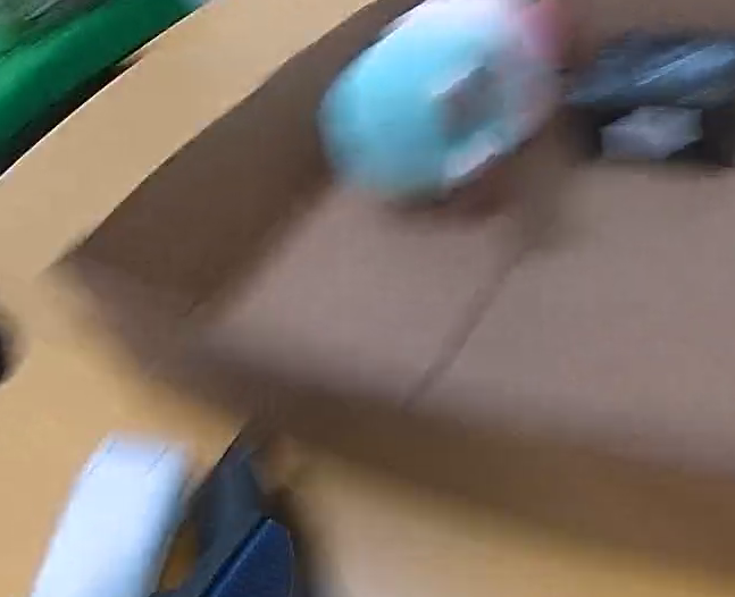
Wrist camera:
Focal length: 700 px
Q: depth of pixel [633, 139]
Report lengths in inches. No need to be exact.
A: 16
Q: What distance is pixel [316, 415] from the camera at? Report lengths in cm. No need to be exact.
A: 29
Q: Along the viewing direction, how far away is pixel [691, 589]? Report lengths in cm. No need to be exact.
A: 23
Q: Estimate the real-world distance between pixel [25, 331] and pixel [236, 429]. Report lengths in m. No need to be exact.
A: 0.26
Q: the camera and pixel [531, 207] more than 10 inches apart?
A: Yes
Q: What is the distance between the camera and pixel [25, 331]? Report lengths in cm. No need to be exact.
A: 52
